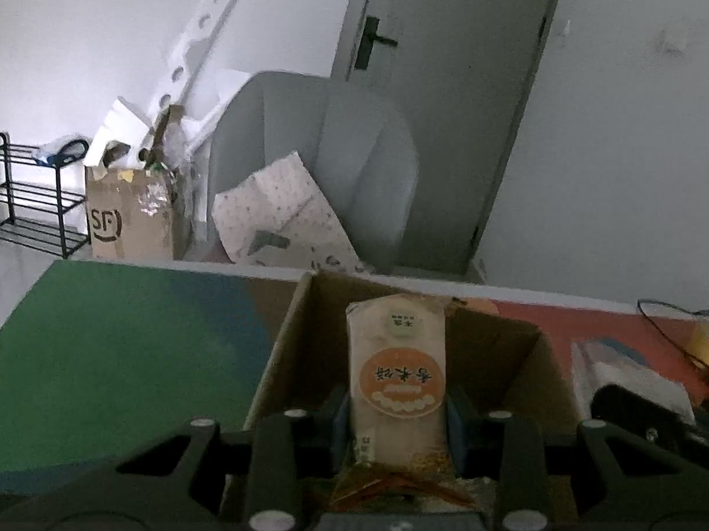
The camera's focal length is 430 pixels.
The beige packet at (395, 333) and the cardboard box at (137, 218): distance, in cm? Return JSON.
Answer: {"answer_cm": 167.2}
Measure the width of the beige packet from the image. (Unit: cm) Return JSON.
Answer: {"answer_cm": 3.3}
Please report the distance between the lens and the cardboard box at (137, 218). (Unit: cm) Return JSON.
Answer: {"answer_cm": 145.2}
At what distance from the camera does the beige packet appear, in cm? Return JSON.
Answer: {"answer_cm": 16.3}
